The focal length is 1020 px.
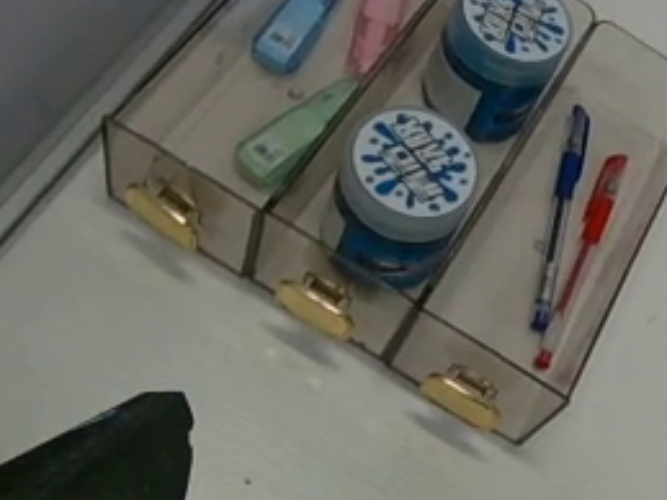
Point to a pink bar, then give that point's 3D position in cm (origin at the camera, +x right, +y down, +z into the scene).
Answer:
[377,1], at (2.7, -14.1, 58.8)

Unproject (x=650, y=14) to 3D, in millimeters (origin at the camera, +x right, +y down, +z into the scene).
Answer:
(207, -155, 648)

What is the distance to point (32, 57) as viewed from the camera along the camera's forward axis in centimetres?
51.2

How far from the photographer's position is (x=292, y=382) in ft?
1.593

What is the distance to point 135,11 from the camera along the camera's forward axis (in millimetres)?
580

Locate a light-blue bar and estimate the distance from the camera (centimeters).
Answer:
(300, 14), 57.3 centimeters

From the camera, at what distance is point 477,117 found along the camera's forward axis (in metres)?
0.549

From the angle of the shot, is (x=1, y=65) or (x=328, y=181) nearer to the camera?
(x=1, y=65)

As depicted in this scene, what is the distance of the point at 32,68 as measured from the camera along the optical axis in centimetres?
51.6

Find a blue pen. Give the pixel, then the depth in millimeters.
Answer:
[560,210], 552 millimeters

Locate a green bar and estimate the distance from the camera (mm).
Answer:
[297, 137], 533 mm

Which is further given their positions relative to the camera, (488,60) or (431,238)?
(488,60)

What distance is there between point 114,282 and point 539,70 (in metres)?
0.234

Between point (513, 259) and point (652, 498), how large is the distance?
0.145 meters

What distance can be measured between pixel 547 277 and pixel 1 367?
0.267 metres

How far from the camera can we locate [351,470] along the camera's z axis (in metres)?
0.469

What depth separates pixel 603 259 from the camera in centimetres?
54.9

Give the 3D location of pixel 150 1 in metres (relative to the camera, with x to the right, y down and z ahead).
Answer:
(-0.098, -0.136, 0.588)

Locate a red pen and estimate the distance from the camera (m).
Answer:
[591, 256], 0.547 m

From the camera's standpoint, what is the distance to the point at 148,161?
0.468 m

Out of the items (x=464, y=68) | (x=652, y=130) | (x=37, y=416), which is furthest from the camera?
(x=652, y=130)

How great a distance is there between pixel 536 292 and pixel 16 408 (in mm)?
257
